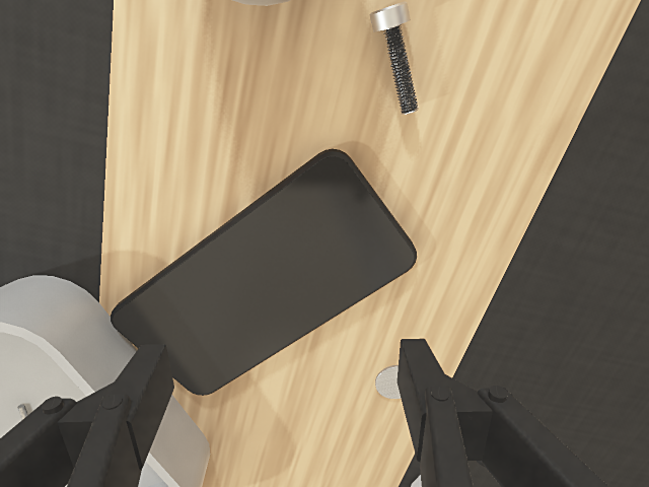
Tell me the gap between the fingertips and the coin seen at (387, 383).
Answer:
14.3 cm
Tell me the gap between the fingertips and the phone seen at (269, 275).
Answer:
8.9 cm
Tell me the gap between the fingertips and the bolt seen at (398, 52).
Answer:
13.0 cm
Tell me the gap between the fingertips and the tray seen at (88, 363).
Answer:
13.1 cm
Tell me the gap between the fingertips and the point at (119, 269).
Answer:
13.5 cm
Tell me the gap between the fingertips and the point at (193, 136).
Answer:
11.8 cm
